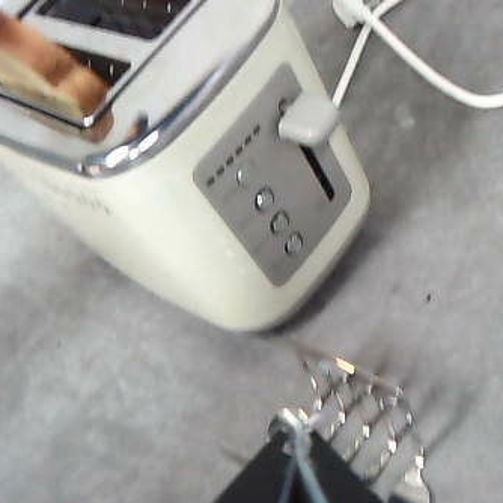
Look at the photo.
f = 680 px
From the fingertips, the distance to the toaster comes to 24 centimetres.
